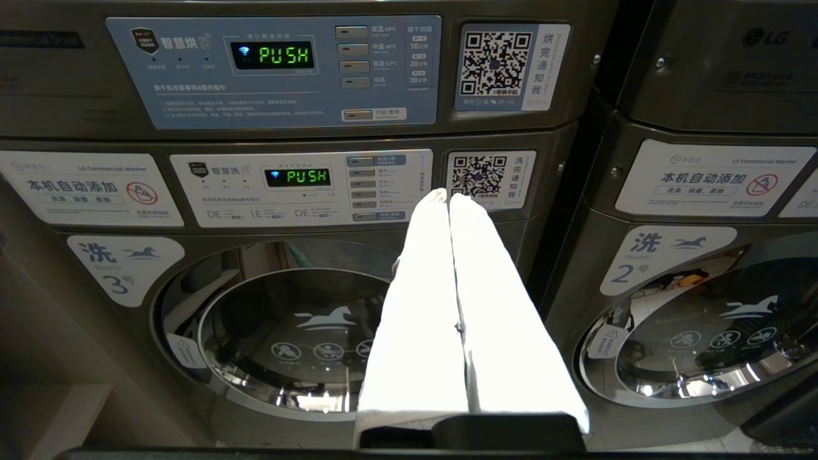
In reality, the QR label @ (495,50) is 6cm wide.
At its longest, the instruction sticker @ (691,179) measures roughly 20cm.
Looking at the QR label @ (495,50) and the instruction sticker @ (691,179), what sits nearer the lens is the QR label.
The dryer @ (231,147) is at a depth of 44cm.
